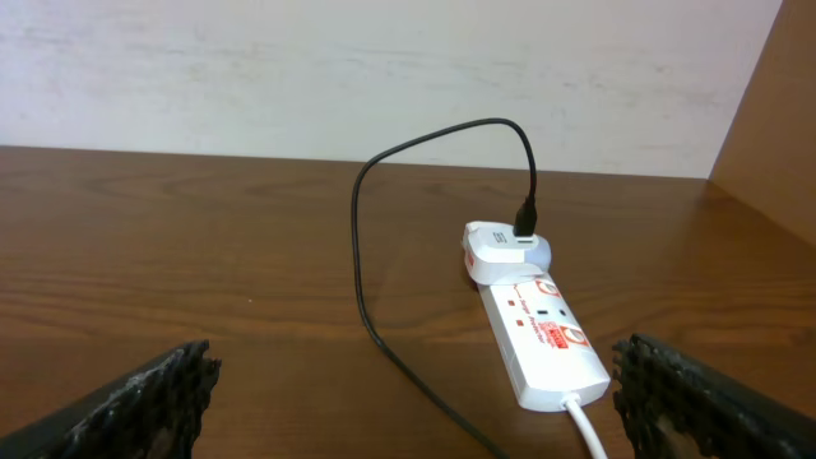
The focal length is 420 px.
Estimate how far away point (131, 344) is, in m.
0.306
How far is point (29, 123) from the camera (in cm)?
55.2
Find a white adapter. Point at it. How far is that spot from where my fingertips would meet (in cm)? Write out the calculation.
Where the fingertips would meet: at (403, 379), depth ~ 9.5 cm
White adapter: at (556, 370), depth ~ 27.2 cm
Forward = object depth - fingertip depth = 27.2 - 9.5 = 17.7 cm
Right of the fingertips ~ 10.1 cm
Down from the fingertips ~ 5.9 cm
Distance = sqrt(forward**2 + right**2 + down**2) = sqrt(17.7**2 + 10.1**2 + 5.9**2) = 21.2 cm
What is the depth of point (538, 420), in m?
0.269
